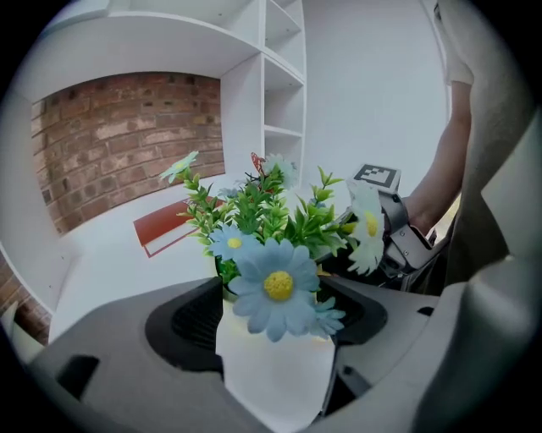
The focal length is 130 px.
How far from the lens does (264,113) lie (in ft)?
1.914

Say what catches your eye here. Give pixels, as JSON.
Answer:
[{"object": "flower pot", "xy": [275, 376]}]

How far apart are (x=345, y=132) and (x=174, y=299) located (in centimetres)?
69.9

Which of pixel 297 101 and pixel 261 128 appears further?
pixel 297 101

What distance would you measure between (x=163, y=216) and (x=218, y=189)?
0.915 ft

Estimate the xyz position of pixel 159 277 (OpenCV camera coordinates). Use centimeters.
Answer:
(-20.4, 11.3, 17.3)

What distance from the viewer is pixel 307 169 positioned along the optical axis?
66.0cm

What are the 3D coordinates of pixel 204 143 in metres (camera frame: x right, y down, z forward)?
(-0.306, -0.325, 0.490)

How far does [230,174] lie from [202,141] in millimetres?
204

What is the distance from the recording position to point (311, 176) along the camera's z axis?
66.5 cm

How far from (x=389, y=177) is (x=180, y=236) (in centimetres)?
41.7

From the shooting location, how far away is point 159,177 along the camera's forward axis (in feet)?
1.288

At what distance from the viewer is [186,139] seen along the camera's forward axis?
42.3 centimetres

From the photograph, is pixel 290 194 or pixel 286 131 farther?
pixel 290 194

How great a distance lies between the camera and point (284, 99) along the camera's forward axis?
1.602 feet

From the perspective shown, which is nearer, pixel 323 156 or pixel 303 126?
pixel 303 126

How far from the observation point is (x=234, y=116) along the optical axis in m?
0.386

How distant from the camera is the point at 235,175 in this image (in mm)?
506
